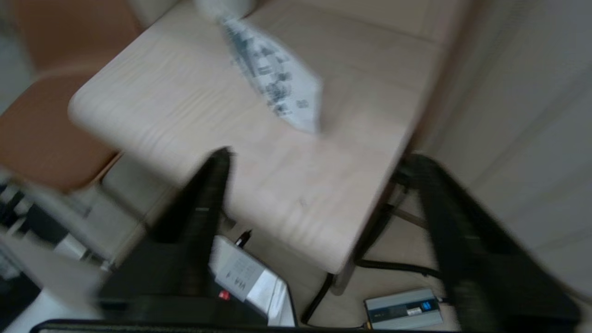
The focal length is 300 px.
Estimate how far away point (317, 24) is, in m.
0.487
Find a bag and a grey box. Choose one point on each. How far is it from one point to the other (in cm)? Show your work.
Bag: at (277, 83), depth ≈ 36.3 cm
Grey box: at (404, 307), depth ≈ 99.6 cm
Offset in the image plane ≈ 69.0 cm
Depth offset = 99.6 - 36.3 = 63.3 cm
Distance = sqrt(offset in the image plane^2 + depth offset^2) = sqrt(69.0^2 + 63.3^2) = 93.6 cm
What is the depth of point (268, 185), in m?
0.352
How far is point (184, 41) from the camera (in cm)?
50.5
